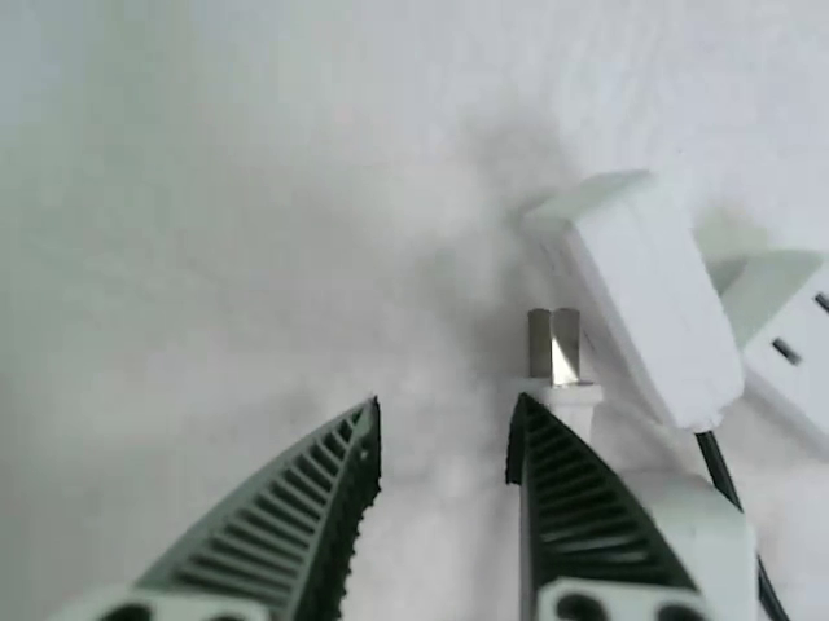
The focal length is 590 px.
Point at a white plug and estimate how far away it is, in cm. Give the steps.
Location: (775, 304)
Opposite edges: (775, 252), (775, 410)
Span in pixels = 410 − 252 = 158 px
Real span ≈ 3.3 cm
Depth = focal length × real span ÷ span in pixels = 590 × 3.3 ÷ 158 = 12.3 cm
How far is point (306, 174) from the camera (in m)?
0.12
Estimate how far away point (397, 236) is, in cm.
12.6
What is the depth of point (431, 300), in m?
0.13
